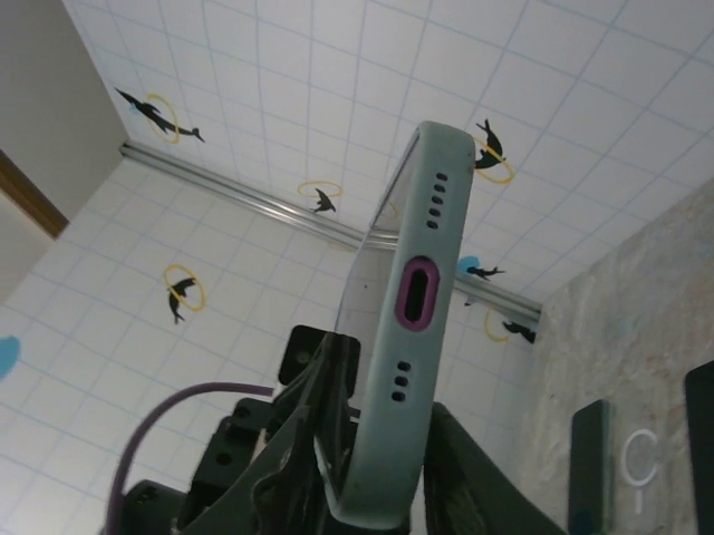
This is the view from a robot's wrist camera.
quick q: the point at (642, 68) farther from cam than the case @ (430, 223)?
Yes.
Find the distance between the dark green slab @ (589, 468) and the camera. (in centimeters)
48.2 cm.
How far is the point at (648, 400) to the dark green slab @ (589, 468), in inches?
4.0 in.
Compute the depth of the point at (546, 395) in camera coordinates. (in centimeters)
67.9 cm.
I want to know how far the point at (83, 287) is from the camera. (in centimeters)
83.2 cm.
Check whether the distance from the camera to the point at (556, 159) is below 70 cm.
Yes.
